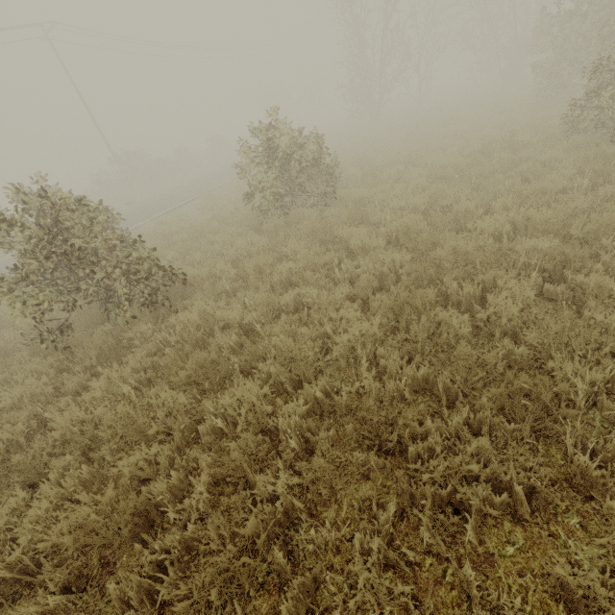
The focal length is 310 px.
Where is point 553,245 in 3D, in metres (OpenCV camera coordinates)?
(3.41, -0.86, 4.25)

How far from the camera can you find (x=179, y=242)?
864cm

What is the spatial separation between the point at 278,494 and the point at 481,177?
856cm

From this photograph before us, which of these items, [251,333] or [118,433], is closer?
[118,433]

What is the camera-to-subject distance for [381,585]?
2.18 metres

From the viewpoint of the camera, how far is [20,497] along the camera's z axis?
320 centimetres

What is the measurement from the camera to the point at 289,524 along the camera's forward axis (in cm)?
271

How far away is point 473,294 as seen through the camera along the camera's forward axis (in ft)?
13.9

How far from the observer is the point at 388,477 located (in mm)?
2822

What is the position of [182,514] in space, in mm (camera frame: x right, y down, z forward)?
(-1163, 1920, 2852)

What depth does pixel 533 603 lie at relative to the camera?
6.46ft

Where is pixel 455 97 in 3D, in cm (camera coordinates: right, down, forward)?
(1261, -1783, 2611)

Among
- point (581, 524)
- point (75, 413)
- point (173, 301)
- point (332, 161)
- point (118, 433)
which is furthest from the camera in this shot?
point (332, 161)

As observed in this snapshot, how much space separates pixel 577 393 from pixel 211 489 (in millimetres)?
3642

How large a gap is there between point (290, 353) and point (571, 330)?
292cm

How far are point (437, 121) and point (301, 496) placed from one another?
19.4 metres

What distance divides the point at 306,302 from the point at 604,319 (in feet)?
12.9

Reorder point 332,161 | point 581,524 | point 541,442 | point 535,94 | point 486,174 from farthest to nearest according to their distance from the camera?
point 535,94 > point 332,161 > point 486,174 > point 541,442 > point 581,524

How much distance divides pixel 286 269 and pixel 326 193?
409 centimetres

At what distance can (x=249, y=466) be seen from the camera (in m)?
2.98

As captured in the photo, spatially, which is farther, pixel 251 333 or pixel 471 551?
pixel 251 333

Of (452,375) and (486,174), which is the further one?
(486,174)

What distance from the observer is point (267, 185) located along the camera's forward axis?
27.4ft
